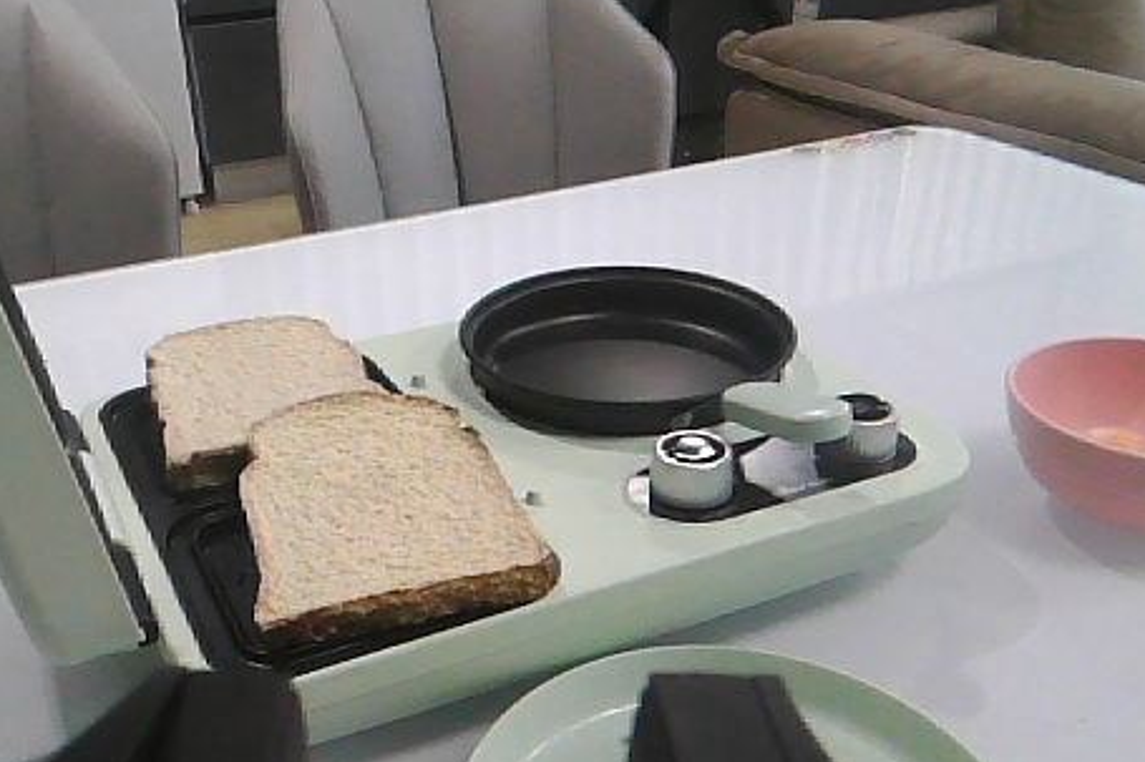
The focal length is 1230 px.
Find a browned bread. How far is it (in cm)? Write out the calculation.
Position in the image: (386, 516)
Opposite edges: (250, 532), (507, 485)
Size in pixels = sqrt((507 - 250)**2 + (532 - 485)**2) = 261 px
Real size ~ 10.2 cm
Depth = focal length * real size / size in pixels = 1230 * 10.2 / 261 = 48.1 cm
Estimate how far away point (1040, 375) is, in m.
0.607
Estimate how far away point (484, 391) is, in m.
0.580
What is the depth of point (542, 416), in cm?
55.7
